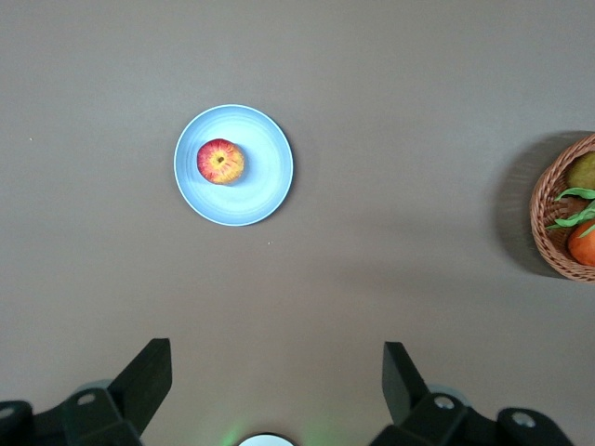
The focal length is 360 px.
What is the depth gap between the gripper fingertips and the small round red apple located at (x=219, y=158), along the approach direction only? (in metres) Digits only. 0.410
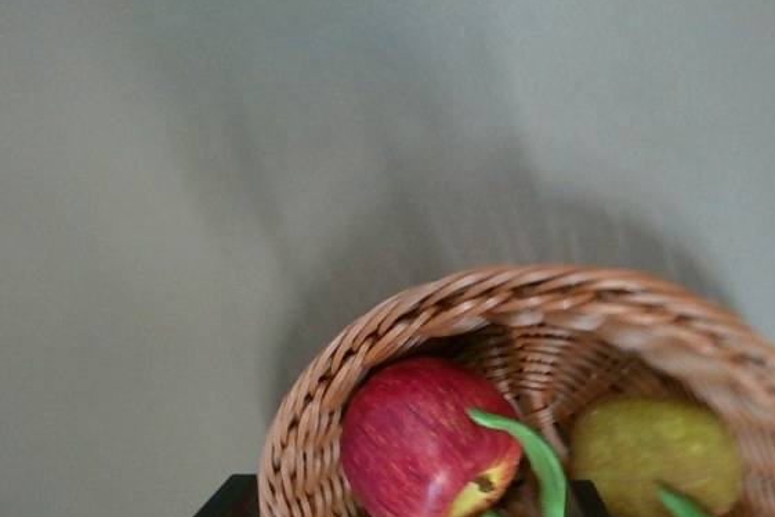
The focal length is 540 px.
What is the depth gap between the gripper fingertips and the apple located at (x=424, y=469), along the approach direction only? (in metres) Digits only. 0.032
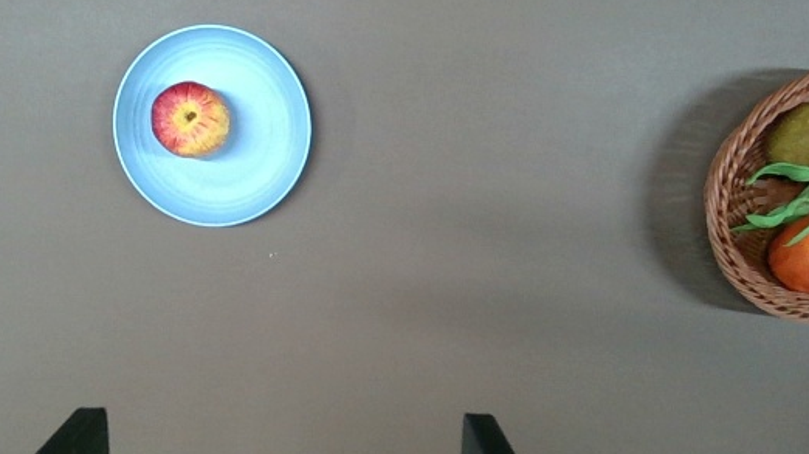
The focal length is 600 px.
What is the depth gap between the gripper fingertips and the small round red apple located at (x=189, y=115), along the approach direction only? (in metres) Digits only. 0.410
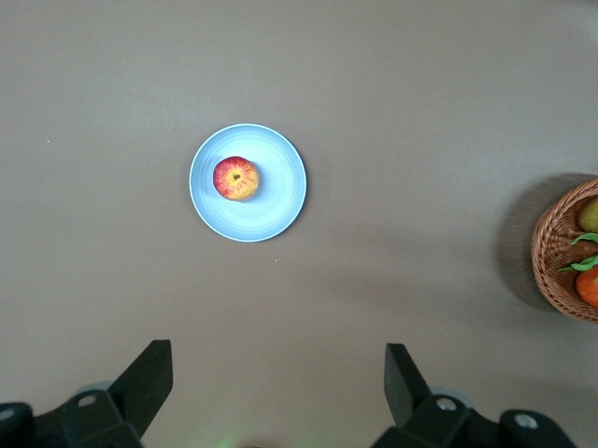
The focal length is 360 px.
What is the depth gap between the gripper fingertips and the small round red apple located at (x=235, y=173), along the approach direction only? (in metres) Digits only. 0.423
